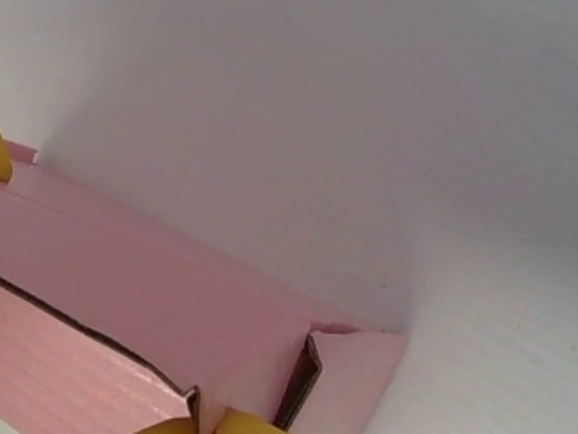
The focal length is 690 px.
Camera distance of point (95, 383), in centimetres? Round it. Approx. 9 cm
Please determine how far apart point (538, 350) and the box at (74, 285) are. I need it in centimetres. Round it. Approx. 13 cm
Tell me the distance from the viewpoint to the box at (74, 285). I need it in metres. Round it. Approx. 0.10 m
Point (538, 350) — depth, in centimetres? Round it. Approx. 19 cm
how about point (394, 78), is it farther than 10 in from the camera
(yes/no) No
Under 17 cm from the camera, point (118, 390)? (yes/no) Yes
